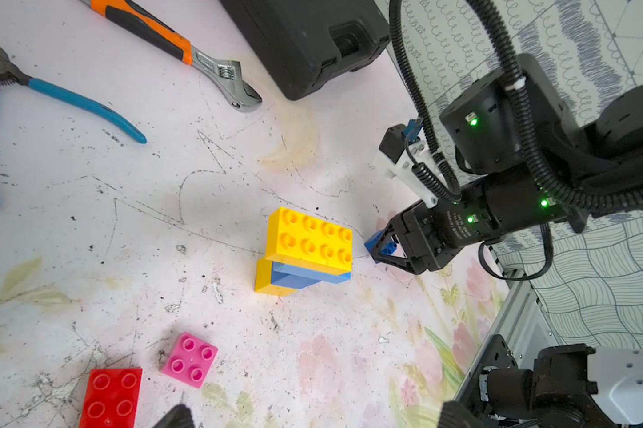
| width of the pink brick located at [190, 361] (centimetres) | 3.2 |
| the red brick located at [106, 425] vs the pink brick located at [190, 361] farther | pink brick |
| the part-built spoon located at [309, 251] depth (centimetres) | 20.8 |
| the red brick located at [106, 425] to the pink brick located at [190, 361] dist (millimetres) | 61 |
